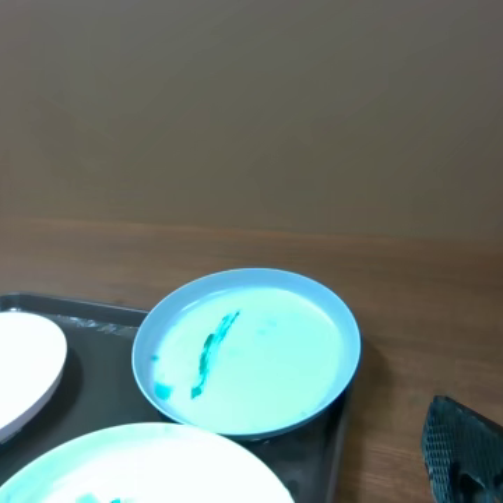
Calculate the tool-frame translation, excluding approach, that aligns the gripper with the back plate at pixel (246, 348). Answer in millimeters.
33 mm to the right; 164 mm down
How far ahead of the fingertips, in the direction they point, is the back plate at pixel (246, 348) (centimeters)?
24.3 cm
